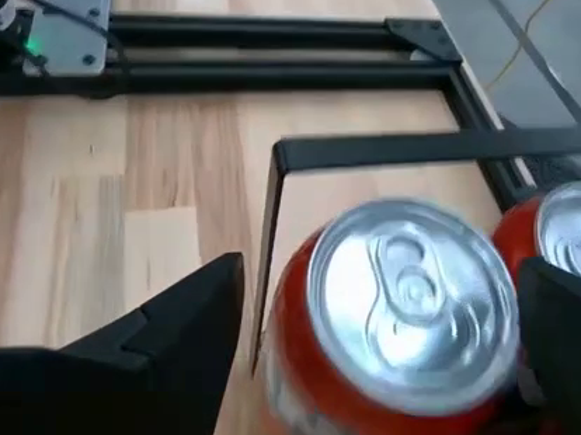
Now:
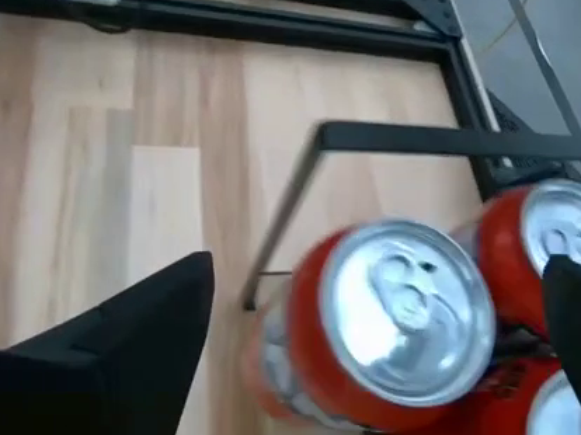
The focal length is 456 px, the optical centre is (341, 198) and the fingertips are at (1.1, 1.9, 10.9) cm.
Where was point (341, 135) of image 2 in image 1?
[308, 152]
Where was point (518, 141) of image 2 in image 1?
[524, 140]
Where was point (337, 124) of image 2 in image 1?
[302, 141]
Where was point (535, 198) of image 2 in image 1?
[551, 207]
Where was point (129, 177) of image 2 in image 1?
[123, 246]
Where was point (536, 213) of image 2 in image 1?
[556, 226]
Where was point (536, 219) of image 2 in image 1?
[557, 233]
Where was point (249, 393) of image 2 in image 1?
out of view
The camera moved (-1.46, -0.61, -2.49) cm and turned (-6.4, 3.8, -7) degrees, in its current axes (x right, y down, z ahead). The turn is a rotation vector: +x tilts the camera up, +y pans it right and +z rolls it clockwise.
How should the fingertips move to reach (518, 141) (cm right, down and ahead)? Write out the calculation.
Match in image 1: (524, 140)
Lens distortion: small
Corrected for the turn = (524, 140) rotated by (6.4, -3.8, 7) degrees = (501, 110)
Shift in y = 110 - 141 = -31 px
Pixels from centre = 110 - 198 = -88 px
Depth = (focal length * move down - pixels from centre * move ahead) / shift = (456 * (-0.61) - (-88) * (-2.49)) / (-31) = (-278.16 - 219.12) / (-31) = -497.28 / (-31) = 16.0 cm
Right of the camera = (x - centre x) * depth / focal length = (518 - 341) * 16.0 / 456 = 6.2 cm
Down from the camera = (y - centre y) * depth / focal length = (141 - 198) * 16.0 / 456 = -2.0 cm
Offset = (right, down, depth) - fingertips = (6.2, -2.0, 16.0) - (1.1, 1.9, 10.9) = (5.1, -3.9, 5.1) cm
Would closing now pinch that exact spot? no
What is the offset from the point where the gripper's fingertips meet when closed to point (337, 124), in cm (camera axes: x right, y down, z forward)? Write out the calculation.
Match in image 1: (302, 141)
Lens distortion: small
Corrected for the turn = (302, 141) rotated by (6.4, -3.8, 7) degrees = (281, 81)
Shift in x = 281 - 337 = -56 px
Pixels from centre = 281 - 341 = -60 px
Depth = (focal length * move right - pixels from centre * move ahead) / shift = (456 * (-1.46) - (-60) * (-2.49)) / (-56) = (-665.76 - 149.4) / (-56) = -815.16 / (-56) = 14.6 cm
Right of the camera = (x - centre x) * depth / focal length = (337 - 341) * 14.6 / 456 = -0.1 cm
Down from the camera = (y - centre y) * depth / focal length = (124 - 198) * 14.6 / 456 = -2.4 cm
Offset = (right, down, depth) - fingertips = (-0.1, -2.4, 14.6) - (1.1, 1.9, 10.9) = (-1.2, -4.3, 3.7) cm
Would closing now pinch that exact spot? no
